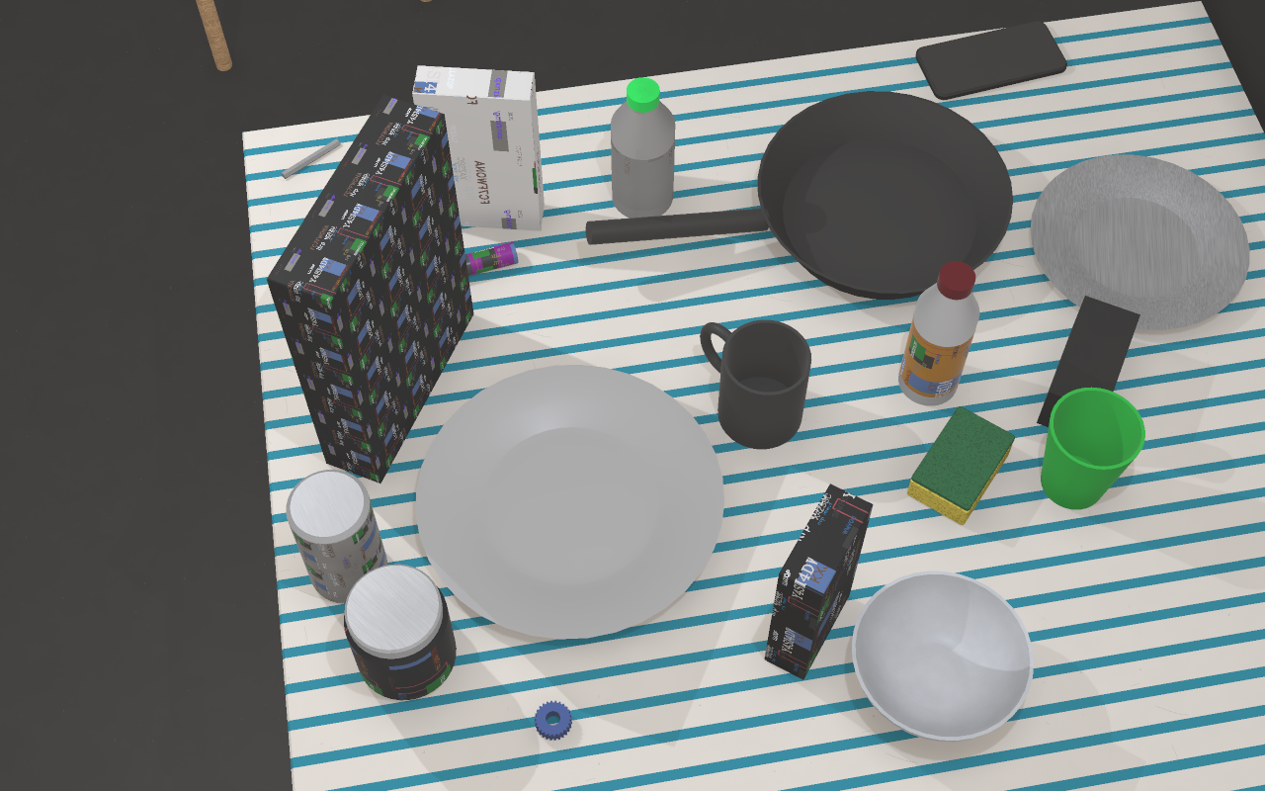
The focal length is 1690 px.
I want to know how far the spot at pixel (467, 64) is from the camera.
9.7 feet
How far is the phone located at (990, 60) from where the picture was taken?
5.6 feet
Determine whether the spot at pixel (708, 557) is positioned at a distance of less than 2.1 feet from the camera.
no
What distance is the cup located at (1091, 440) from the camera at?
4.8 feet
